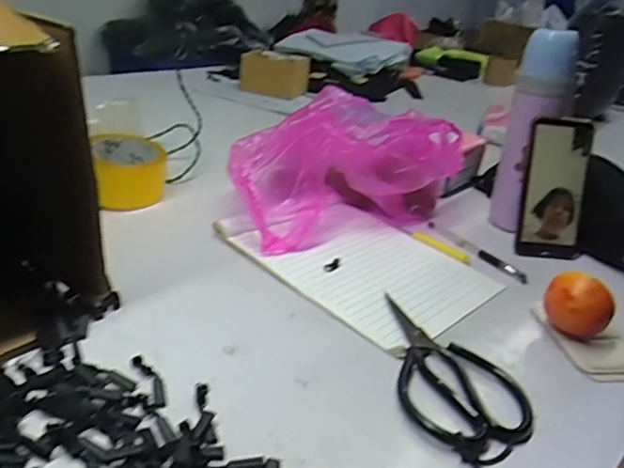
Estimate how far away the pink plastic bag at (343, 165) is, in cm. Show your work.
Edges: (235, 187), (461, 132)
True span parallel to the image plane ≈ 29.9 cm
Span in the image = √((461 − 235)² + (187 − 132)²) = 233 px
Focal length ≈ 530 px
Depth = focal length × true span / span in the image = 530 × 29.9 / 233 = 68.0 cm
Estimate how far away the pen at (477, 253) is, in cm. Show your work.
Edges: (427, 222), (527, 280)
True span parallel to the image plane ≈ 13.8 cm
Span in the image = √((527 − 427)² + (280 − 222)²) = 116 px
Depth = focal length × true span / span in the image = 530 × 13.8 / 116 = 63.1 cm
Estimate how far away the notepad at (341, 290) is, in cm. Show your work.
Edges: (224, 219), (445, 332)
True span parallel to the image plane ≈ 27.5 cm
Span in the image = √((445 − 224)² + (332 − 219)²) = 248 px
Depth = focal length × true span / span in the image = 530 × 27.5 / 248 = 58.8 cm
